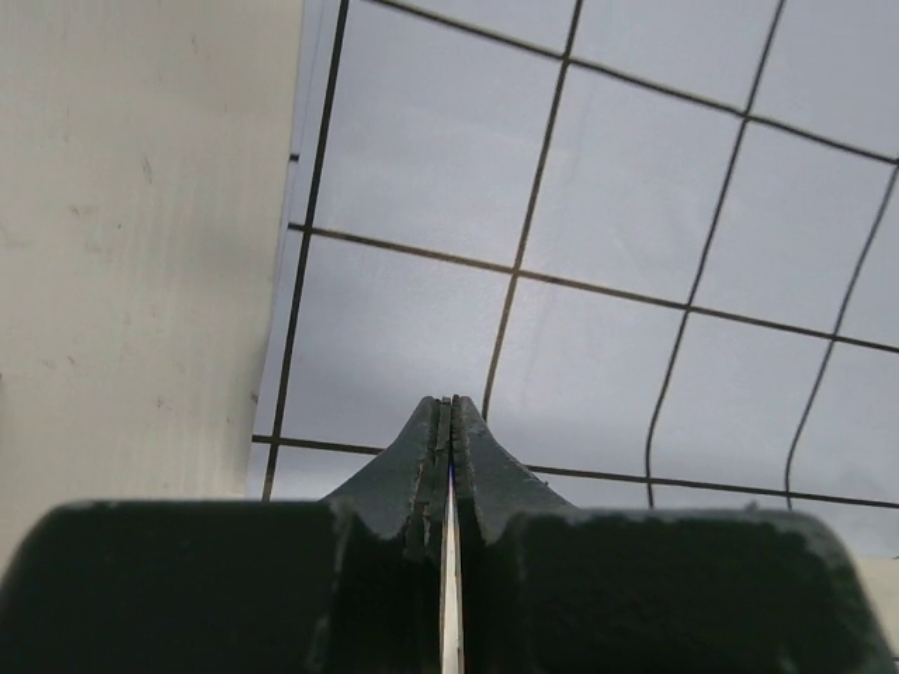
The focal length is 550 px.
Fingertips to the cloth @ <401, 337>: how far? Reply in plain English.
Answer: About 78 millimeters.
